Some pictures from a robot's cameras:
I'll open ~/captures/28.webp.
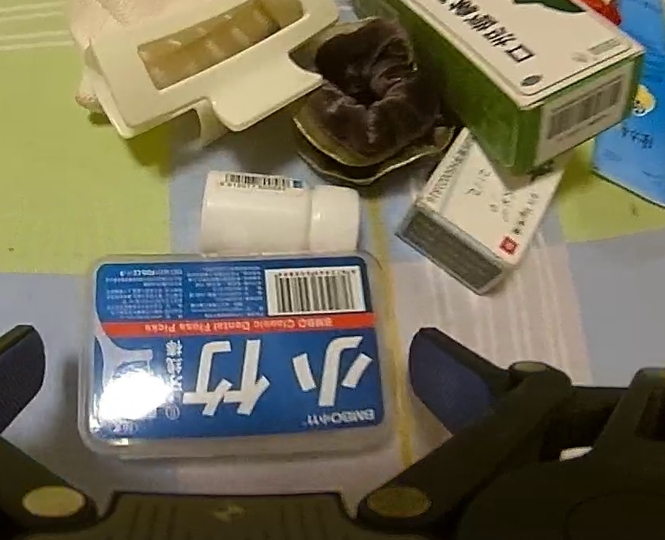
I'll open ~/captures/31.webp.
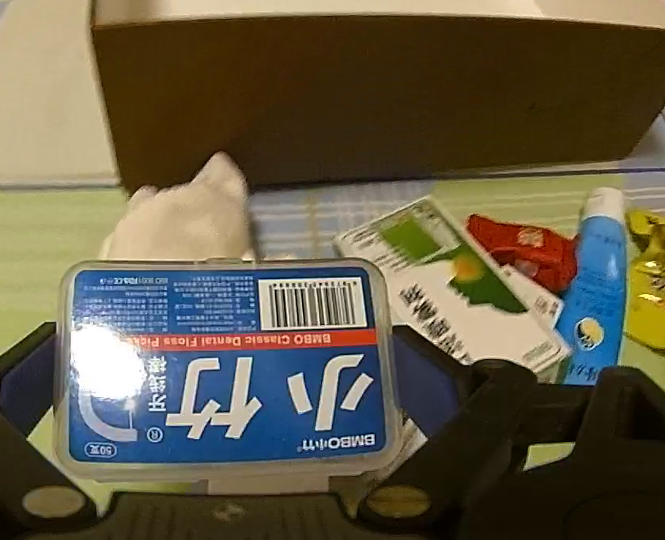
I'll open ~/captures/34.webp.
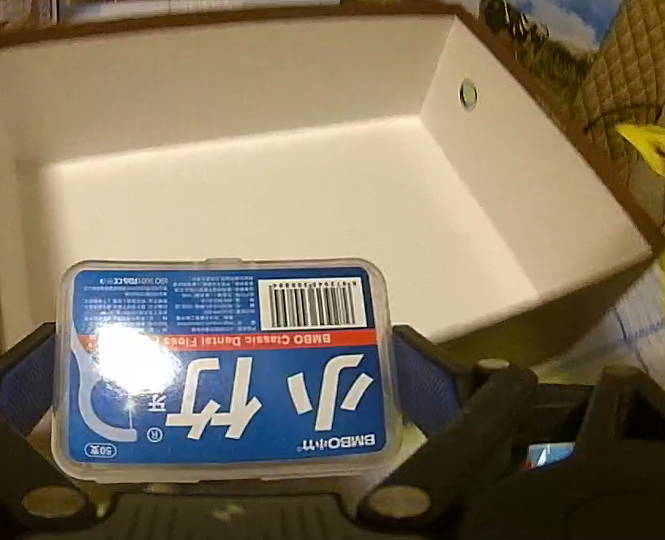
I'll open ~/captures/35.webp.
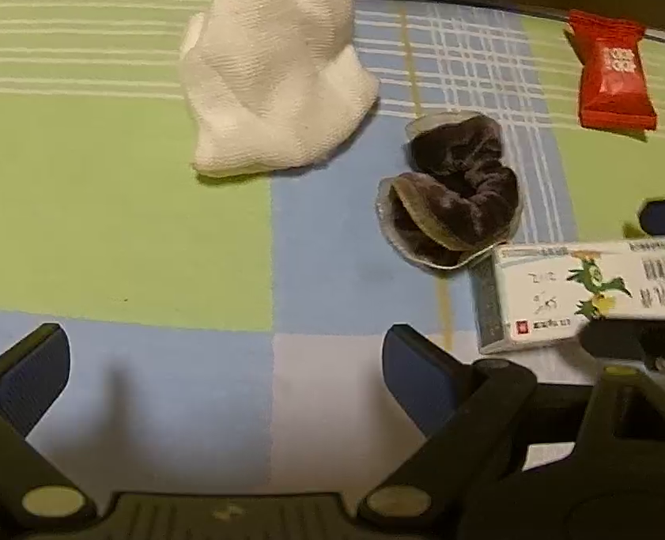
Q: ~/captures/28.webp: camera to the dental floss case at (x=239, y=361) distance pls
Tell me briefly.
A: I'd say 15.0 centimeters.
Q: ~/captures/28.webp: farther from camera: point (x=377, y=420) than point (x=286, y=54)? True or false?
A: false
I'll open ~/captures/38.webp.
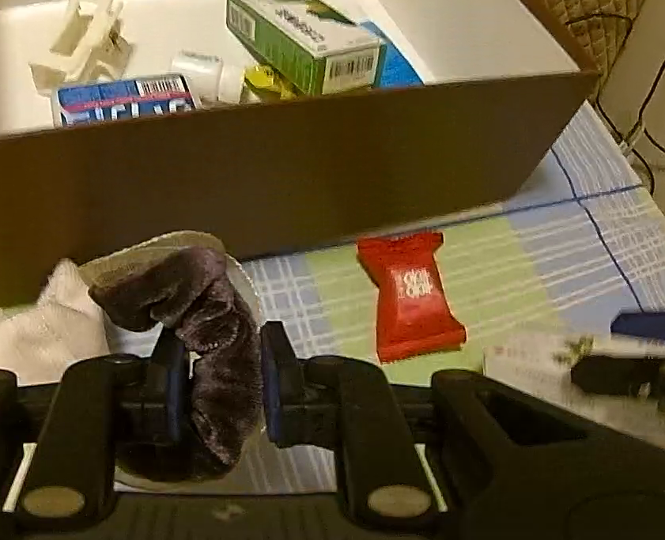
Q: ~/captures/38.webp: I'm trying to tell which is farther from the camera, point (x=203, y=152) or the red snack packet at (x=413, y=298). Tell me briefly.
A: That would be the red snack packet at (x=413, y=298).
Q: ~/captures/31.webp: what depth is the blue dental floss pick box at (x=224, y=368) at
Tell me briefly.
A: I'd say 12.5 centimeters.
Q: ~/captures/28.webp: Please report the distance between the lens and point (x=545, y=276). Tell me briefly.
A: Depth: 21.2 centimeters.
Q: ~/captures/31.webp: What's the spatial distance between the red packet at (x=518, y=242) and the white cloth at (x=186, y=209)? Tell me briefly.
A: My estimate is 17.1 centimeters.
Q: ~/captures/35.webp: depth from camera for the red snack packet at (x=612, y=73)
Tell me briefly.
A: Maybe 27.9 centimeters.
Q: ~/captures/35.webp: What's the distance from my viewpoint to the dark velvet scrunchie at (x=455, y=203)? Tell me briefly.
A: Roughly 21.7 centimeters.
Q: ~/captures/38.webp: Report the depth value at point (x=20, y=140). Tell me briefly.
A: That's 17.3 centimeters.
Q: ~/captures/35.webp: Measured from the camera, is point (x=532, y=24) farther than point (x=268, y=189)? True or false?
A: true
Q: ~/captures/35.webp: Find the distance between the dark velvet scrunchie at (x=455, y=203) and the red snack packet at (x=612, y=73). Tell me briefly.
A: Around 14.4 centimeters.
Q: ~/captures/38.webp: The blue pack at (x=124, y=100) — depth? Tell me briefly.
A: About 30.0 centimeters from the camera.
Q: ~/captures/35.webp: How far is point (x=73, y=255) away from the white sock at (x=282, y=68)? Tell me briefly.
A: Looks like 10.9 centimeters.
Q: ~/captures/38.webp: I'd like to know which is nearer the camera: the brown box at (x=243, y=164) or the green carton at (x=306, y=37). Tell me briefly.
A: The brown box is the nearer one.
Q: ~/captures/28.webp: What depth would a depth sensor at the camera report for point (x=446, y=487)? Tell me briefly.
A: Its depth is about 7.0 centimeters.
